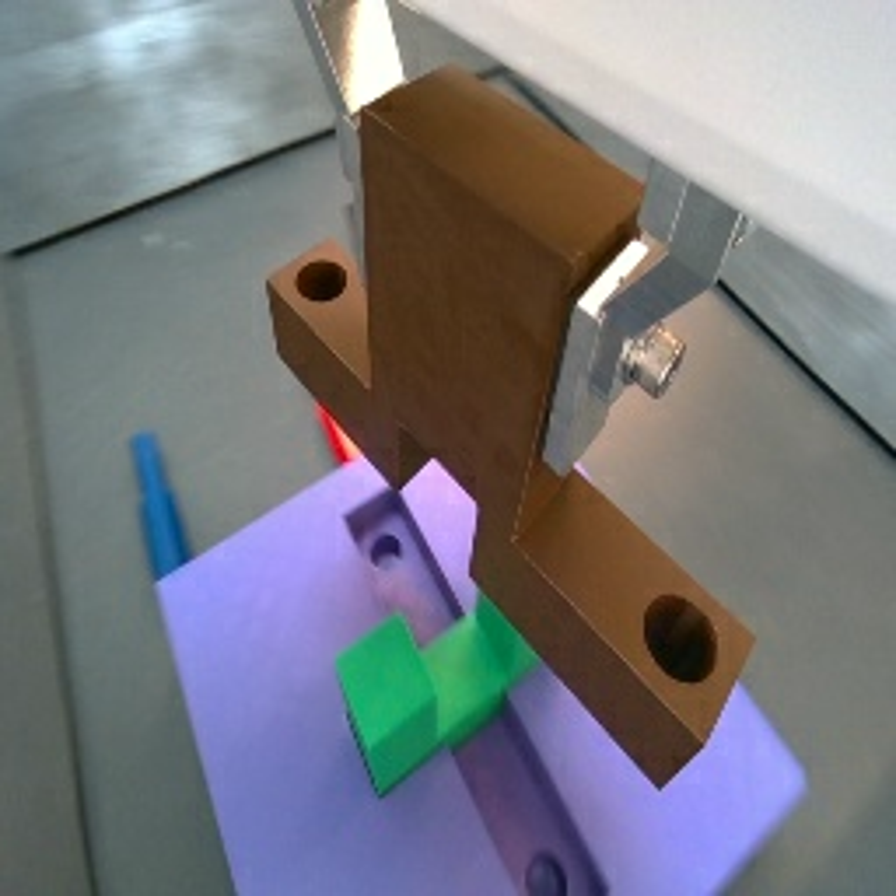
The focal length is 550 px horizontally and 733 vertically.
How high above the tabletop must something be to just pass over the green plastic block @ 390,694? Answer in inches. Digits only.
4.3
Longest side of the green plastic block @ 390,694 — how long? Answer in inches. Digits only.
2.2
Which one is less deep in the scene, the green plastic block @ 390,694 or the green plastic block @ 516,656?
green plastic block @ 390,694
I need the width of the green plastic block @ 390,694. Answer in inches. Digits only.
1.2
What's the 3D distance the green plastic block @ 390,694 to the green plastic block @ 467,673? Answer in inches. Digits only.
2.3
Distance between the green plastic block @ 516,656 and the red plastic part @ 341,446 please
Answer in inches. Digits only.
7.1
